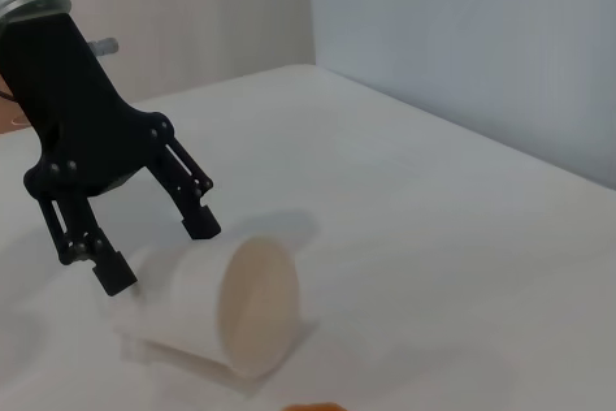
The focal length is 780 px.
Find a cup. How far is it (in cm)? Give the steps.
Location: (217, 301)
Edge pixels: (191, 353), (231, 239)
Size in pixels = √((231 - 191)² + (353 - 239)²) = 121 px
True size ≈ 6.1 cm
Depth = focal length · true size / size in pixels = 780 · 6.1 / 121 = 39.3 cm
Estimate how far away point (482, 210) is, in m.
0.544
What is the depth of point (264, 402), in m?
0.391
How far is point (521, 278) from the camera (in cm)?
46.4
